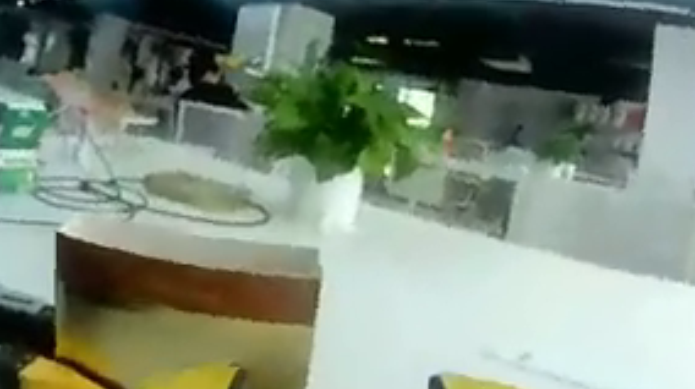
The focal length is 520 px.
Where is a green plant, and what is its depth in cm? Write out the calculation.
Position in the image: (334, 113)
Opposite edges: (266, 124), (418, 119)
Span in pixels = √((418 - 266)² + (124 - 119)²) = 152 px
Real span ≈ 27.5 cm
Depth = focal length · real span / span in pixels = 520 · 27.5 / 152 = 94.1 cm
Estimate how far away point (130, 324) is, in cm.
20.2
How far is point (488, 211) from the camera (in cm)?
358.4
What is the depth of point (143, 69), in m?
6.165
